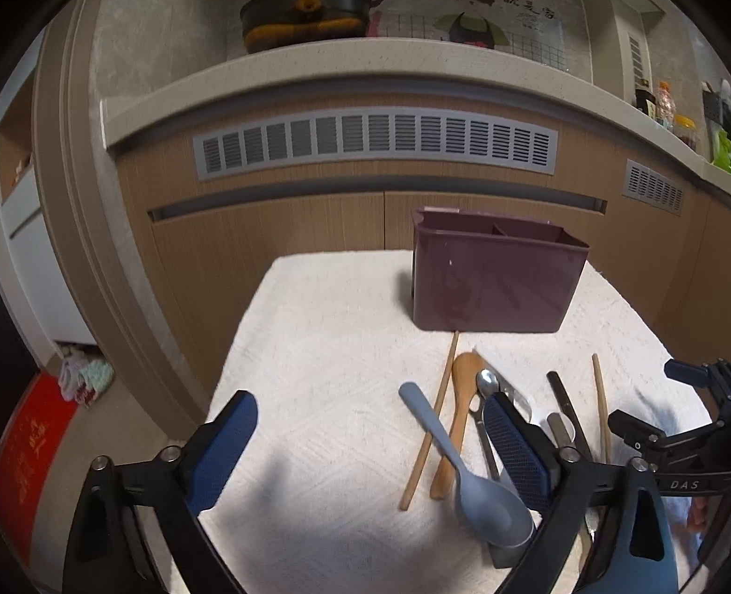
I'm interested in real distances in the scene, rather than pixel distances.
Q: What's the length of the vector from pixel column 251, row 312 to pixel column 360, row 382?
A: The distance of pixel column 251, row 312 from pixel column 360, row 382 is about 16.2cm.
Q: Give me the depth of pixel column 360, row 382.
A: From the viewpoint of this photo, pixel column 360, row 382 is 23.9cm away.
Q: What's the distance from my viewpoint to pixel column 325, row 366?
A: The picture puts pixel column 325, row 366 at a depth of 25.5cm.
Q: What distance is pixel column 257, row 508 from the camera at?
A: From the lens, pixel column 257, row 508 is about 14.4cm away.
